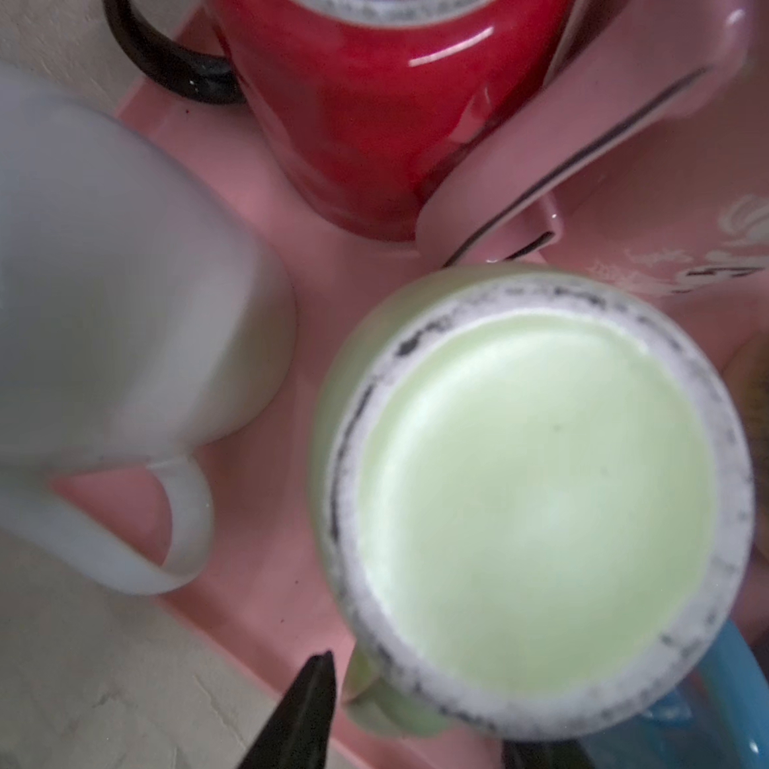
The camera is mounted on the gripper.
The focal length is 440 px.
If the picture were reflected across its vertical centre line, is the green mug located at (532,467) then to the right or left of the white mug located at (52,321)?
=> left
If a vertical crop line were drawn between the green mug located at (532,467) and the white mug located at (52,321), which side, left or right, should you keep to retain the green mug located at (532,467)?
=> right
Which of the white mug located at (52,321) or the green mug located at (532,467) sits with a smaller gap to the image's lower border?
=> the green mug
